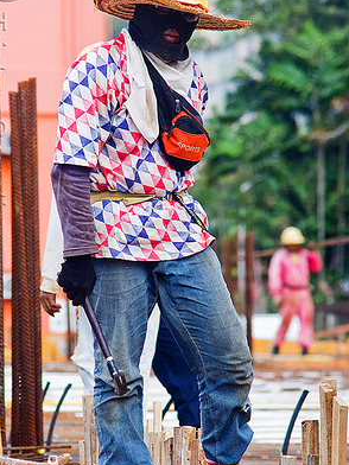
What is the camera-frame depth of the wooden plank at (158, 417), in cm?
854.7
